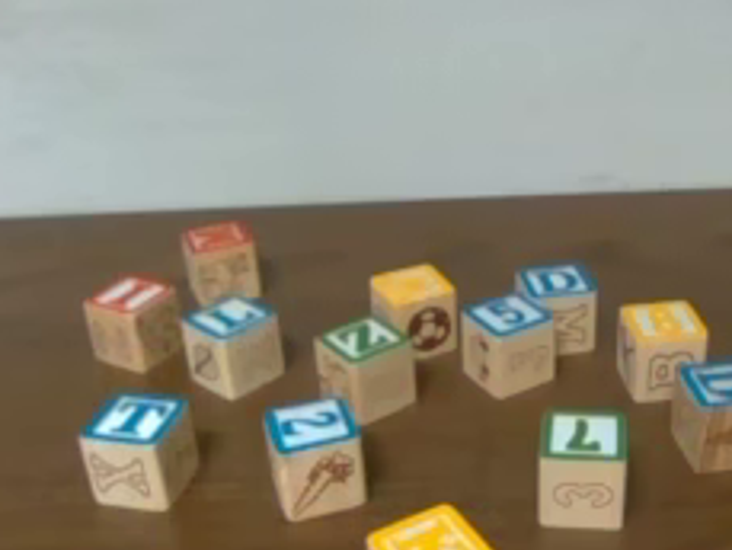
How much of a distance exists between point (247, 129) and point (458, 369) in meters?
0.23

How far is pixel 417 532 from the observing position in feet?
1.02

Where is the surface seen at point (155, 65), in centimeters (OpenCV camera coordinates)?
(-11.3, -11.4, 59.9)

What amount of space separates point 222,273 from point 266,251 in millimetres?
65

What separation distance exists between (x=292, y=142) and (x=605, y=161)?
184mm

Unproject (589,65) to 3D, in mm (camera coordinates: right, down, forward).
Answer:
(129, -119, 589)

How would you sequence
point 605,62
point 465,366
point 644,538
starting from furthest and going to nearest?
1. point 605,62
2. point 465,366
3. point 644,538

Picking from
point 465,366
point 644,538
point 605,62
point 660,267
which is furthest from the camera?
point 605,62

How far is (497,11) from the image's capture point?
57.8 cm

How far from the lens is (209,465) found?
0.40 metres

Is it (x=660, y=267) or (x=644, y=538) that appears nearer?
(x=644, y=538)

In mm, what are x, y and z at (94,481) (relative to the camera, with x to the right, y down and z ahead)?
(-97, 75, 384)

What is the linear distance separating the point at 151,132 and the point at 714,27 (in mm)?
324

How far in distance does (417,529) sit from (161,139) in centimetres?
36.5

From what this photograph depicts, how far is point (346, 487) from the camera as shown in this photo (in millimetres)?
370

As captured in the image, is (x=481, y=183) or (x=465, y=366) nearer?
(x=465, y=366)

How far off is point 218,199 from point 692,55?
287mm

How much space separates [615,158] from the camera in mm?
612

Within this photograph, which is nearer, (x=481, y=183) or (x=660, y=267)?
(x=660, y=267)

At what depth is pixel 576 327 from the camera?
1.468 ft

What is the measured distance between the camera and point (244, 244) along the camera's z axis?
1.691ft

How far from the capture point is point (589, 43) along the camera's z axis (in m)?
0.58

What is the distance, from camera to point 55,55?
1.966ft
